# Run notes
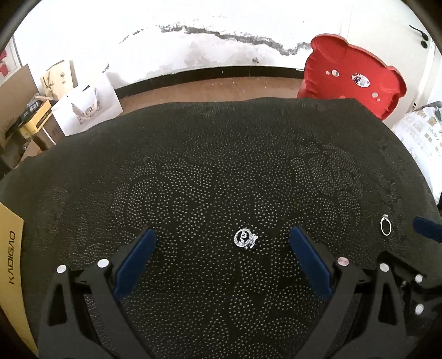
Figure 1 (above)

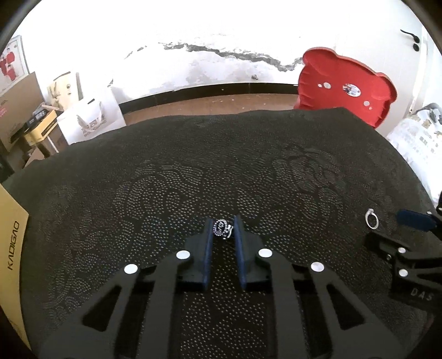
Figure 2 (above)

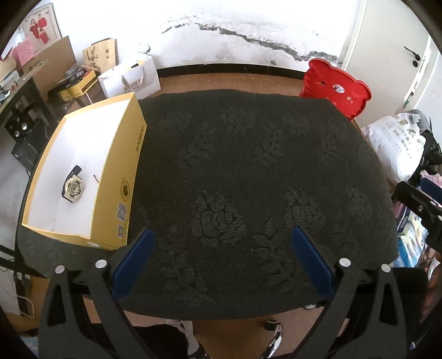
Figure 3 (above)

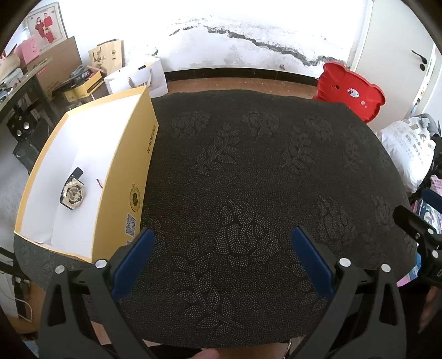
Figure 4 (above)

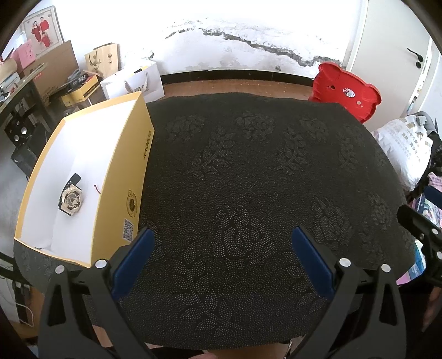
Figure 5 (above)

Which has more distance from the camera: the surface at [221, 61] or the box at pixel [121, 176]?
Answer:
The surface at [221, 61].
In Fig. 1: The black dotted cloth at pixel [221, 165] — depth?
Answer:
14.8 centimetres.
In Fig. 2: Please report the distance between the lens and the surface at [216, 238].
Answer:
12.3 centimetres.
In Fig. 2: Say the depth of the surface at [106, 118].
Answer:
89.6 centimetres.
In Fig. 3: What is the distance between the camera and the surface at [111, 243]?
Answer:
19.8 centimetres.
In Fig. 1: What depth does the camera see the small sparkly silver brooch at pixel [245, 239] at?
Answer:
11.3 centimetres.
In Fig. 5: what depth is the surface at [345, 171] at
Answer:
30.5 centimetres.
